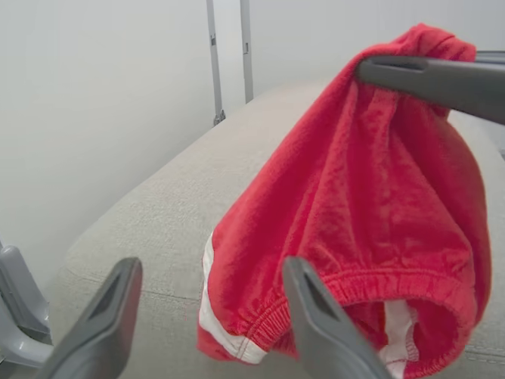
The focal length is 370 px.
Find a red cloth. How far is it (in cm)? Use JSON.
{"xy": [362, 200], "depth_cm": 17.7}
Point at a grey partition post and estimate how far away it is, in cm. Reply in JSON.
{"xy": [6, 274], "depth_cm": 65.5}
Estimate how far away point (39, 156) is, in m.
0.699
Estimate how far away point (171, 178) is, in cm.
54.0
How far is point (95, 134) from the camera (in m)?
0.838
